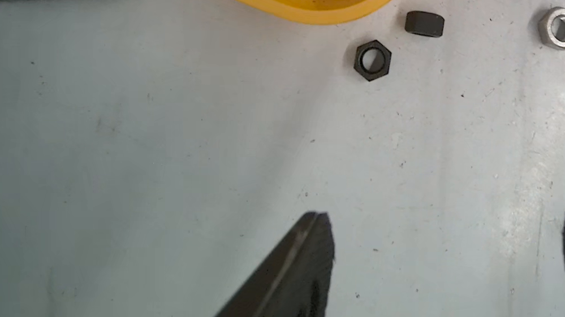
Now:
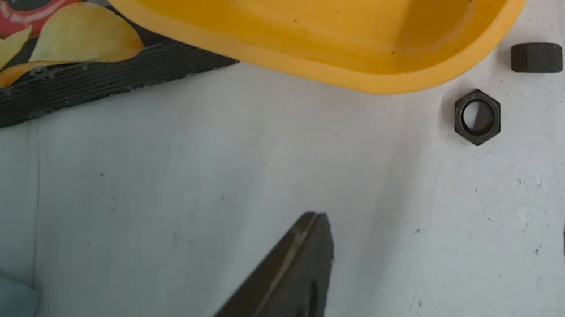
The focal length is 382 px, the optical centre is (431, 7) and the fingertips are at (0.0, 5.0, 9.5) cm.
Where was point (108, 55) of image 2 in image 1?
out of view
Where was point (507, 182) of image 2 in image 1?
[388, 113]
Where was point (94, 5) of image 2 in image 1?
out of view
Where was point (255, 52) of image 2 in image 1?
out of view
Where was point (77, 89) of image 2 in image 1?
out of view
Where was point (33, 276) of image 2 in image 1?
out of view
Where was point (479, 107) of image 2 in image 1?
[376, 53]
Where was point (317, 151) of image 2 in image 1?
[239, 69]
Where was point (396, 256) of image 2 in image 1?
[292, 158]
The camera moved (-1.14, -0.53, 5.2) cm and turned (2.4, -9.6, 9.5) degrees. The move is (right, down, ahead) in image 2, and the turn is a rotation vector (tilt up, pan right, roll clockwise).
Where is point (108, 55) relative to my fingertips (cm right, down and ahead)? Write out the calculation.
Match in image 1: out of view, so can't triangulate
Depth by eye ≈ 17.6 cm
Right of the camera ≈ -15.0 cm
Down from the camera ≈ 2.1 cm
From the fingertips = (right, down, depth) − fingertips = (-15.0, 2.1, 17.6) − (0.0, 5.0, 9.5) = (-15.0, -2.9, 8.1) cm
Is that point where the fingertips would close? no
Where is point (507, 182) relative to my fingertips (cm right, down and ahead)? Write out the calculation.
Match in image 1: (388, 113)
Lens distortion: small
Corrected for the turn = (388, 113) rotated by (-2.4, 9.6, -9.5) degrees = (471, 131)
Parallax in y = 131 − 182 = -51 px
Pixels from centre = 131 − 7 = 124 px
Depth = (focal length × move down − pixels from centre × move ahead) / parallax = (382 × (-0.53) − 124 × 5.2) / (-51) = (-202.46 − 644.8) / (-51) = -847.26 / (-51) = 16.6 cm
Right of the camera ≈ 3.3 cm
Down from the camera ≈ 7.1 cm
From the fingertips = (right, down, depth) − fingertips = (3.3, 7.1, 16.6) − (0.0, 5.0, 9.5) = (3.3, 2.1, 7.1) cm
Is that point where the fingertips would close? no
